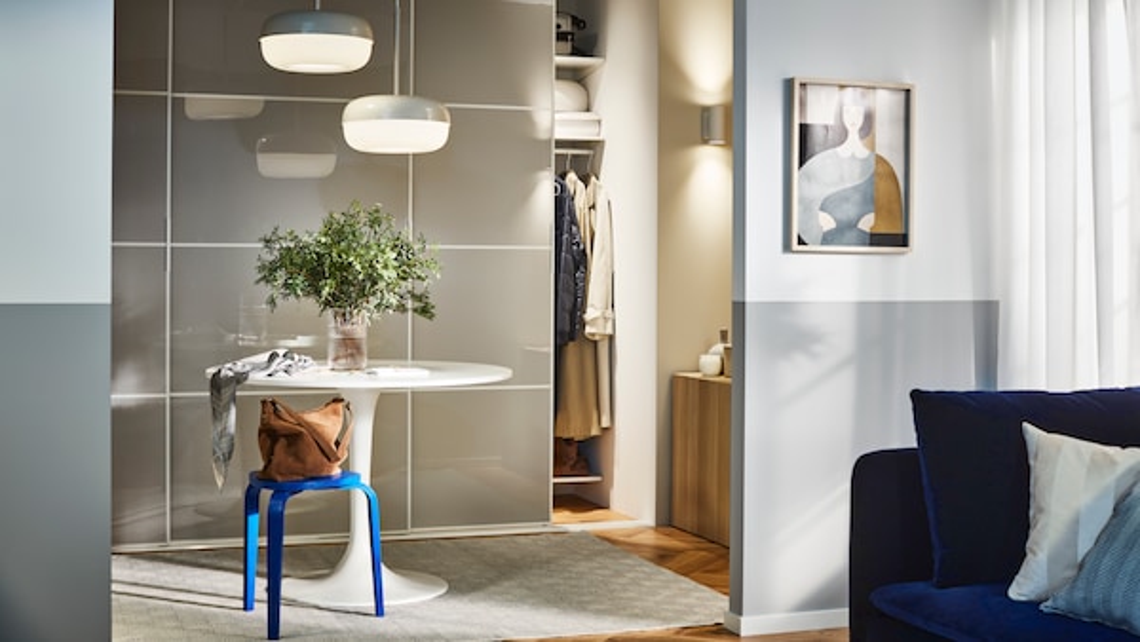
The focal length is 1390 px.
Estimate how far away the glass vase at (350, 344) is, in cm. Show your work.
Opposite edges: (349, 309), (347, 371)
Physical size ~ 20.5 cm
Size in the image = sqrt((349 - 347)**2 + (371 - 309)**2) = 62 px
Depth = focal length * physical size / size in the image = 1390 * 20.5 / 62 = 459.6 cm
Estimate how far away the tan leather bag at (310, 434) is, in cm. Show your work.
Opposite edges: (257, 439), (350, 439)
Physical size ~ 28.8 cm
Size in the image = 350 - 257 = 93 px
Depth = focal length * physical size / size in the image = 1390 * 28.8 / 93 = 430.5 cm
